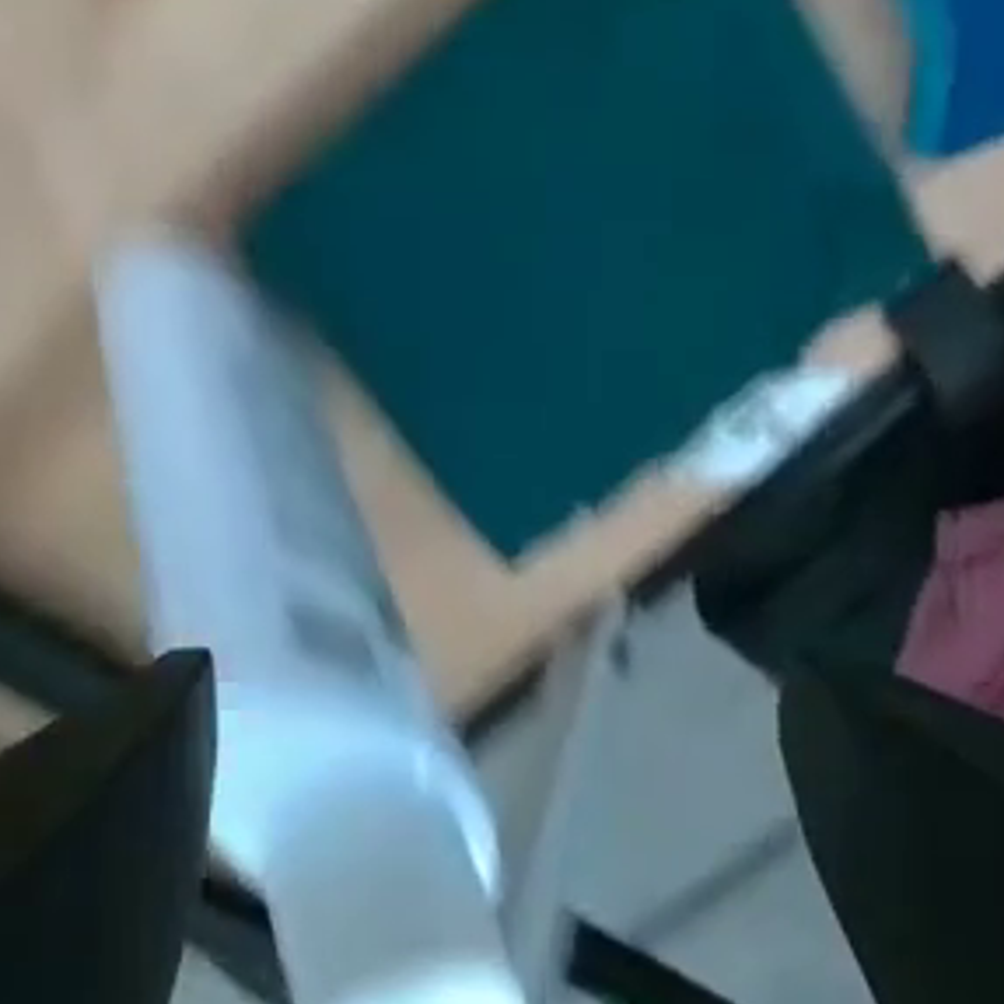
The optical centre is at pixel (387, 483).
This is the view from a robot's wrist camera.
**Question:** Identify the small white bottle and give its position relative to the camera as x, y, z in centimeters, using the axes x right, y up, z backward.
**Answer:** (-0.5, -4.6, -15.3)

